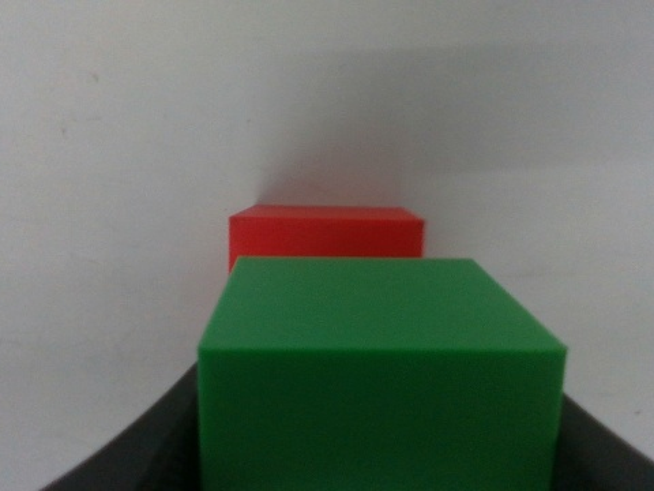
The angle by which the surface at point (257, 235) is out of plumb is 68°.
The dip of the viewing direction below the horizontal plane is 81°.
